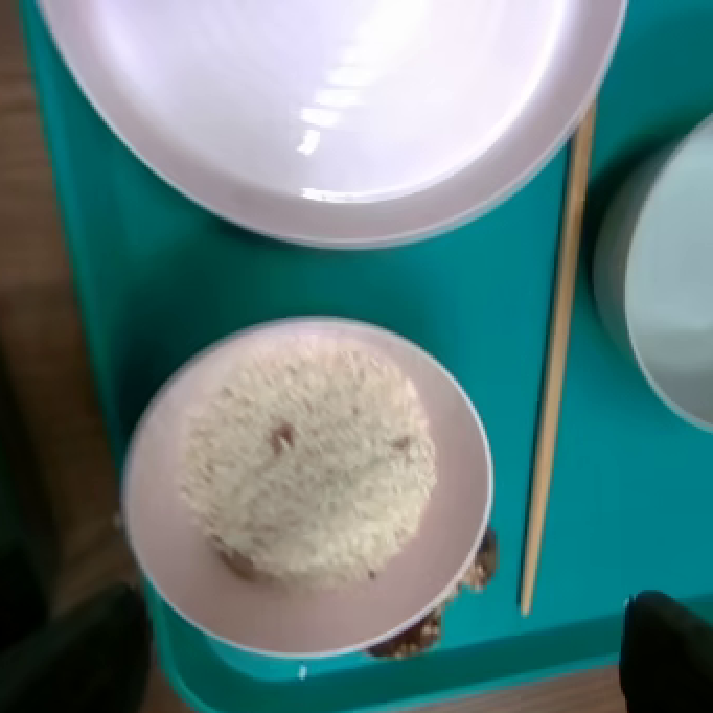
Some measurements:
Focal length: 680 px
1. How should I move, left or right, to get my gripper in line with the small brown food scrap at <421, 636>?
right
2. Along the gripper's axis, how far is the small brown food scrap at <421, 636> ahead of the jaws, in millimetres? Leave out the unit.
120
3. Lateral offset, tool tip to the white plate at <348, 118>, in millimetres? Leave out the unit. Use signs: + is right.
-14
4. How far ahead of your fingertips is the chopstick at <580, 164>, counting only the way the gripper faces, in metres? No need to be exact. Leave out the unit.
0.19
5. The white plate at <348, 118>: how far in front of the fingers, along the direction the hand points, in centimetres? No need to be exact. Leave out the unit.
18
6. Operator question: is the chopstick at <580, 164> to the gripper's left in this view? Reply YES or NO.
NO
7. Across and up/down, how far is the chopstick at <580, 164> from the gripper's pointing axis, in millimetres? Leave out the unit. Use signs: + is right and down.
[71, -33]
